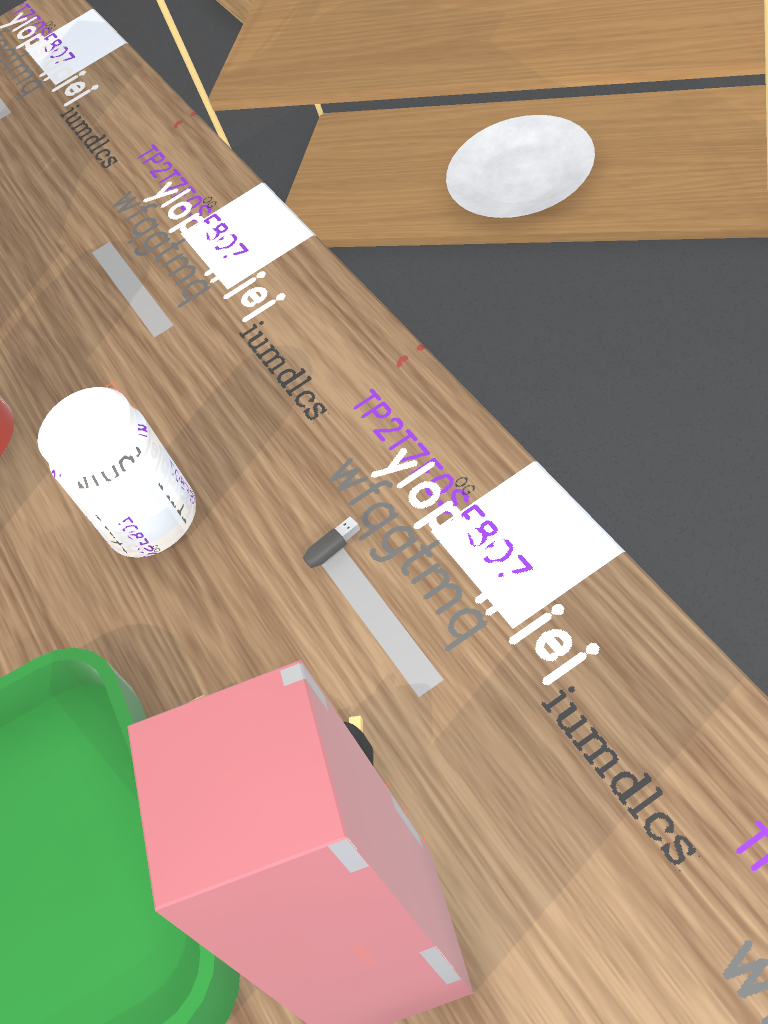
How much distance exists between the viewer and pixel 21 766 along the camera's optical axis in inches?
27.07

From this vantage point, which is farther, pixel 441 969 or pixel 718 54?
pixel 718 54

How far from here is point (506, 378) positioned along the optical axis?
166.5 centimetres

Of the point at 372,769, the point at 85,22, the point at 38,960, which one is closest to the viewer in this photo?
the point at 372,769

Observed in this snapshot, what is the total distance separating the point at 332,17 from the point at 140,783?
1.555 m

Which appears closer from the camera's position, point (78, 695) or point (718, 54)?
point (78, 695)

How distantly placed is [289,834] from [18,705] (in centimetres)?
34.6

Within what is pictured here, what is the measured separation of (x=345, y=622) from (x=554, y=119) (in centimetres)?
140.1

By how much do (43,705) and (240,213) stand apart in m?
0.407

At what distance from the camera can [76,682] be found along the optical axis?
706 millimetres

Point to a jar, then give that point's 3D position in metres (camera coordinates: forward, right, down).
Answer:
(117,471), at (0.688, -0.149, -0.023)

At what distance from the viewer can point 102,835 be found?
649 mm

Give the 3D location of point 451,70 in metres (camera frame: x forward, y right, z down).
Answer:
(1.615, 0.089, -0.581)

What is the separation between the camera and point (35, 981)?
24.12 inches

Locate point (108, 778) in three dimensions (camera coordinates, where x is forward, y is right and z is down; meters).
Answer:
(0.668, -0.150, 0.145)

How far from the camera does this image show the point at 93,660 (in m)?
0.678

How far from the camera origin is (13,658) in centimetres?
73.7

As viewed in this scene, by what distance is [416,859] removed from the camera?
539mm

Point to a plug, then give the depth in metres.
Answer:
(330,543), 0.710 metres
